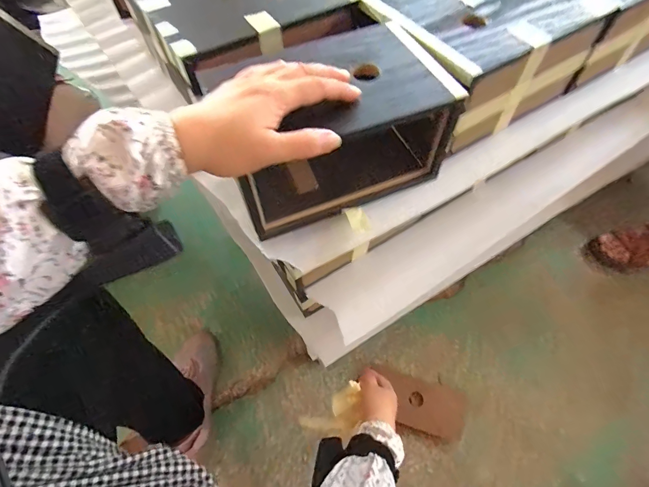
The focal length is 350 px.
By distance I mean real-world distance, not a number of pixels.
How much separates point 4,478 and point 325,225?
0.385 m

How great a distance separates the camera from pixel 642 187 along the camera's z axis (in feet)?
3.272

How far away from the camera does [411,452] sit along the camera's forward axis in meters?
0.685

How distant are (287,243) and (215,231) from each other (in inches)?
19.36

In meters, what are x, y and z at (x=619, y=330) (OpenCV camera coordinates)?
(0.672, 0.199, 0.804)

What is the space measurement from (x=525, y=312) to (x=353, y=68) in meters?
0.759

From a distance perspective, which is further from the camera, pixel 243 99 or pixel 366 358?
pixel 366 358

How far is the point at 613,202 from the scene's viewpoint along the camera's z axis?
97.5 centimetres

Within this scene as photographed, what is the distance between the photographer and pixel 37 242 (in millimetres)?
225

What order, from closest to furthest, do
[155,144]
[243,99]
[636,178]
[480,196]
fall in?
[155,144], [243,99], [480,196], [636,178]

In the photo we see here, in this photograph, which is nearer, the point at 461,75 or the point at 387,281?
the point at 461,75

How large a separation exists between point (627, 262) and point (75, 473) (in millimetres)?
1118

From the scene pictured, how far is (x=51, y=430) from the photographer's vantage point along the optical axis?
35.5cm

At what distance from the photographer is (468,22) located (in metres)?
0.374

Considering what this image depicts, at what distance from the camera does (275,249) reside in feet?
1.199

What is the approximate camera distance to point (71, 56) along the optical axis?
73.8 cm

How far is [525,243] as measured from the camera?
906mm

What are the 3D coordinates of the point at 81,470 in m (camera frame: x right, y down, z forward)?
(-0.247, 0.231, 0.360)

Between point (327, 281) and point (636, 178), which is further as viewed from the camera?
point (636, 178)

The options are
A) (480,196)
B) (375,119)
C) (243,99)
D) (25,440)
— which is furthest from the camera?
(480,196)

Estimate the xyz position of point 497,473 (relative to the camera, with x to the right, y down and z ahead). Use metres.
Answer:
(0.330, 0.439, 0.675)

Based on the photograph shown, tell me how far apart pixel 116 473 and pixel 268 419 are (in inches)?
14.91

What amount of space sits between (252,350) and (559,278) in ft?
2.502
